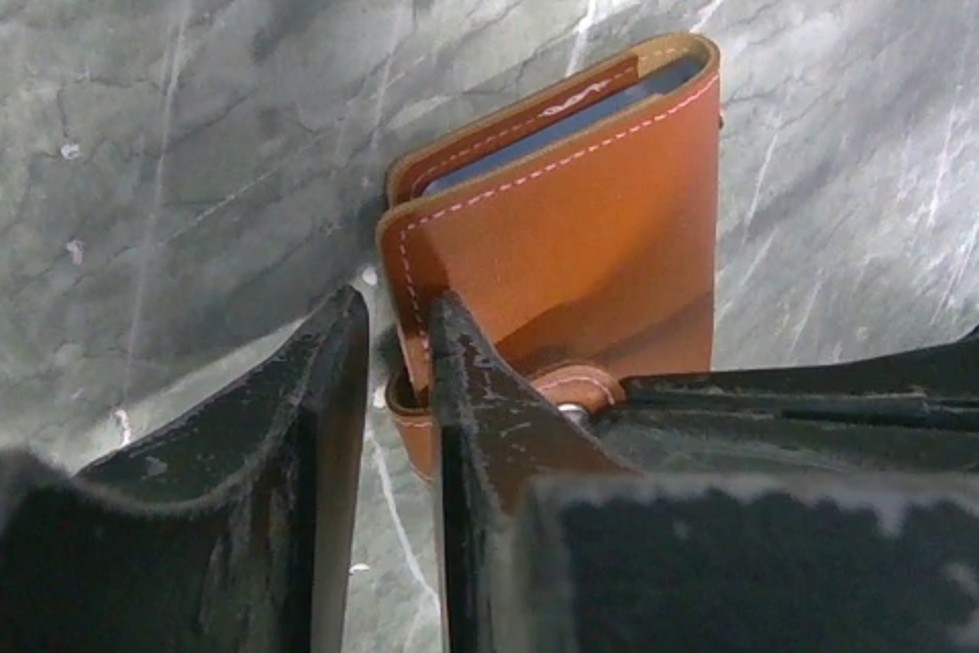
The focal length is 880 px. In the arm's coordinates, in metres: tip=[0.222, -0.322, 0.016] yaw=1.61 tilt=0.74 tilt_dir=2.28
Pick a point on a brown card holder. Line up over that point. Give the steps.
Brown card holder: at (563, 229)
Going straight down, the gripper lands at: (396, 302)
Offset right in the image ≈ 0.030 m
Offset up in the image ≈ 0.008 m
Image right, in the arm's axes = (cos(yaw), sin(yaw)) = (cos(1.61), sin(1.61)) = (-0.039, 0.999)
Image up, in the arm's axes = (-sin(yaw), cos(yaw)) = (-0.999, -0.039)
Move = offset right × image right + offset up × image up = 0.030 × (-0.039, 0.999) + 0.008 × (-0.999, -0.039) = (-0.009, 0.030) m
Target = tip + move = (0.222, -0.322) + (-0.009, 0.030) = (0.213, -0.292) m
Distance to move = √((-0.009)² + 0.030²) = 0.031 m
Lined up to begin with (within 0.02 m)? 0.031 ≥ 0.02, so no
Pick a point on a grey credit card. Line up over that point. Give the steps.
Grey credit card: at (672, 76)
Going straight down, the gripper lands at: (396, 302)
Offset right in the image ≈ 0.058 m
Offset up in the image ≈ 0.030 m
Image right, in the arm's axes = (cos(yaw), sin(yaw)) = (cos(1.61), sin(1.61)) = (-0.039, 0.999)
Image up, in the arm's axes = (-sin(yaw), cos(yaw)) = (-0.999, -0.039)
Move = offset right × image right + offset up × image up = 0.058 × (-0.039, 0.999) + 0.030 × (-0.999, -0.039) = (-0.032, 0.057) m
Target = tip + move = (0.222, -0.322) + (-0.032, 0.057) = (0.190, -0.265) m
Distance to move = √((-0.032)² + 0.057²) = 0.065 m
Lined up to begin with (within 0.02 m)? 0.065 ≥ 0.02, so no
